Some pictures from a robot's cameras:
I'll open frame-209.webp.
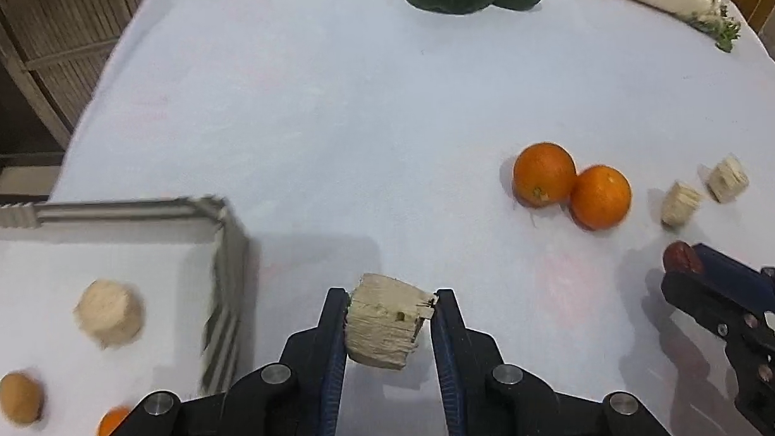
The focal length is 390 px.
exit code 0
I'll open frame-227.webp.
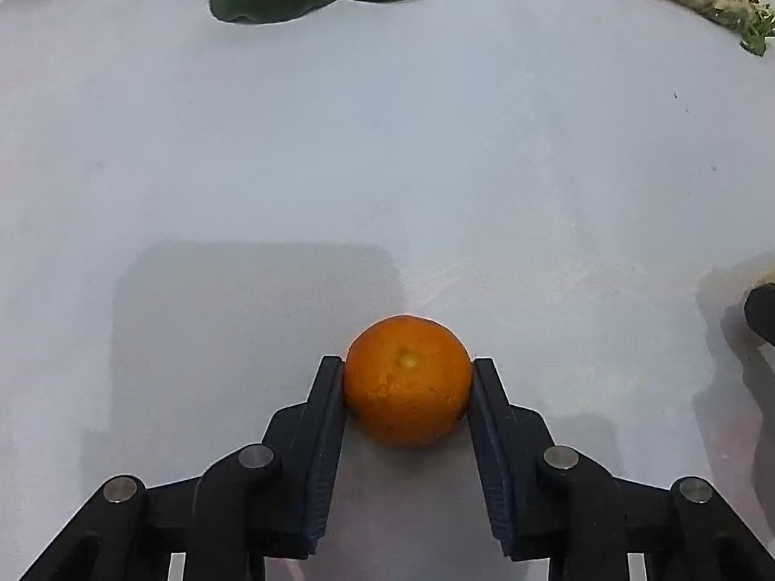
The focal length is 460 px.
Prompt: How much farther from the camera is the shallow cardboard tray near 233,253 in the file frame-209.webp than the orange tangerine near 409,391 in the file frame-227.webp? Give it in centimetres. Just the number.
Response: 5.1

